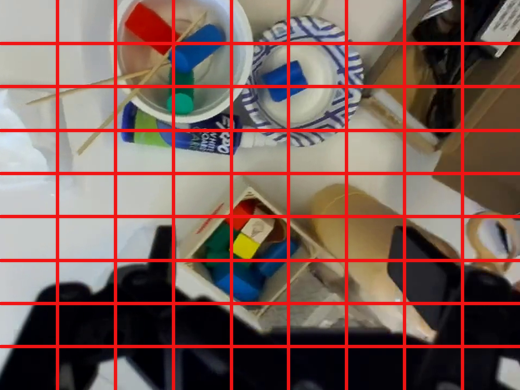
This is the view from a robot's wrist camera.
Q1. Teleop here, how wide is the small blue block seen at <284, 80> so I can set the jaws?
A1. Best guess: 4.7 cm.

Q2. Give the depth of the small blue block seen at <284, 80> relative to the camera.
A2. The depth is 48.8 cm.

